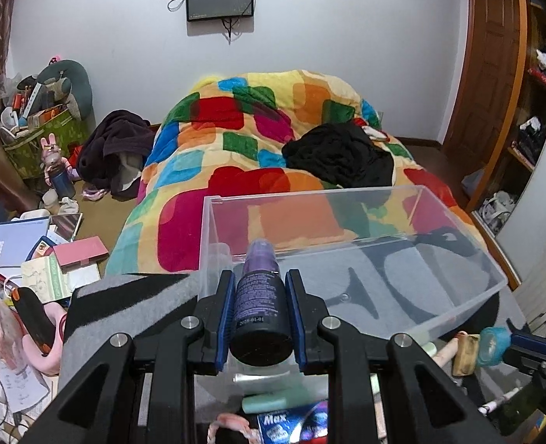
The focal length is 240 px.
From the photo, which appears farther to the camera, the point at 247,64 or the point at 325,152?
the point at 247,64

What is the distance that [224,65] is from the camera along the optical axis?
1.277 metres

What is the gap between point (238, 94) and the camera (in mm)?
673

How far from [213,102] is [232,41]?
93.3cm

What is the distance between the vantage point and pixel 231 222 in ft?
0.758

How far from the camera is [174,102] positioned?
4.524 feet

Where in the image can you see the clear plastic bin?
(300, 196)

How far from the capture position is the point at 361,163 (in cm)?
62.1

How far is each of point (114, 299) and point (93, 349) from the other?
2.41 inches

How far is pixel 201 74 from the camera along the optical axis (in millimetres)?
1286

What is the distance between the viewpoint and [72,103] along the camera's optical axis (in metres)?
0.968

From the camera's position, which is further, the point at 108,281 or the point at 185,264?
the point at 185,264

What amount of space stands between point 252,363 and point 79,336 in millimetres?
201

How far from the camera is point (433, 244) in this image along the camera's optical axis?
239 millimetres

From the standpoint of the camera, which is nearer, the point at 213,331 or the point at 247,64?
the point at 213,331

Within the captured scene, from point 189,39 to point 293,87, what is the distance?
97.5cm

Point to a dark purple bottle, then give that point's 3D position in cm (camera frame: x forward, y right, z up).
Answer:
(260, 312), at (9.0, -0.5, -3.6)

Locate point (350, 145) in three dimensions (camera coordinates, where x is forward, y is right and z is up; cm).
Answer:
(63.2, 22.2, 21.6)

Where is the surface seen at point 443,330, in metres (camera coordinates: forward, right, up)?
(0.151, 0.148, -0.093)
